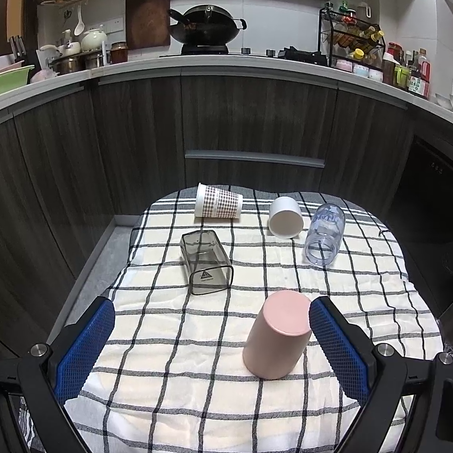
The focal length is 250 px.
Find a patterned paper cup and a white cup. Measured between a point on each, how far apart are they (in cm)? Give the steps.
Patterned paper cup: pixel (218, 203), depth ≈ 49.0 cm
White cup: pixel (284, 216), depth ≈ 44.9 cm
Gap across the image ≈ 12.8 cm
Depth gap = 49.0 - 44.9 = 4.1 cm
Total distance = sqrt(gap across the image^2 + depth gap^2) = sqrt(12.8^2 + 4.1^2) = 13.4 cm
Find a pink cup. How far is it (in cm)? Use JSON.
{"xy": [280, 333], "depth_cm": 21.0}
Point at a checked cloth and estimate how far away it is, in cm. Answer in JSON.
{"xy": [169, 402], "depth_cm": 23.9}
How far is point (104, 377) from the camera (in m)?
0.256
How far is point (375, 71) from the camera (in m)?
0.840
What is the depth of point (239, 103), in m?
0.826
